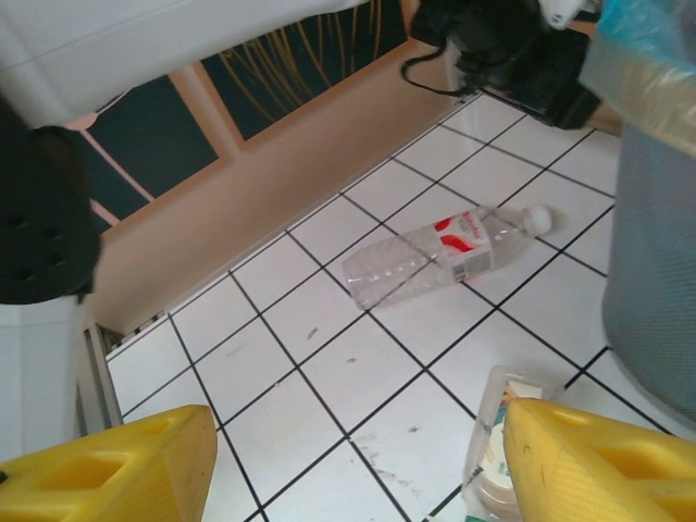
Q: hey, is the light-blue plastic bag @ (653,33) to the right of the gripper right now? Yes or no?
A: Yes
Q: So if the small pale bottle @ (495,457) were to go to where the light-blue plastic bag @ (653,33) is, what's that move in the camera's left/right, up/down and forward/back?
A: Right 3.1 cm, up 24.1 cm, back 11.5 cm
